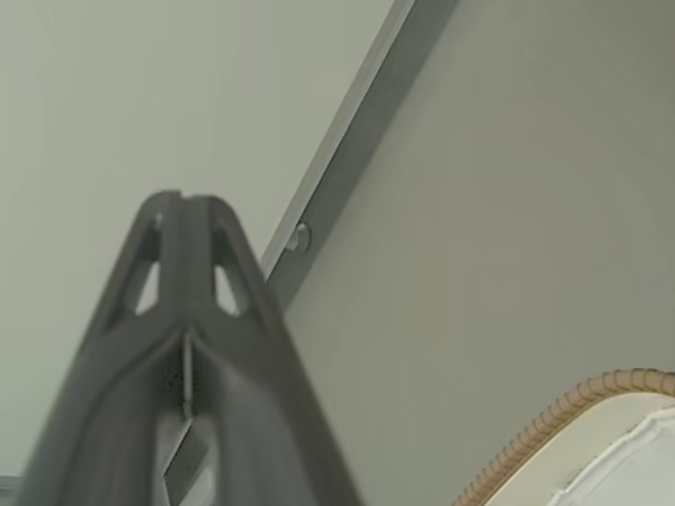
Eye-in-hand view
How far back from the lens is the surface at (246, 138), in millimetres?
753

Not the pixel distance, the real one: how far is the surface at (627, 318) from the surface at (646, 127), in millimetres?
134

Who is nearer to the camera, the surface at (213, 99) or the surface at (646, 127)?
surface at (646, 127)

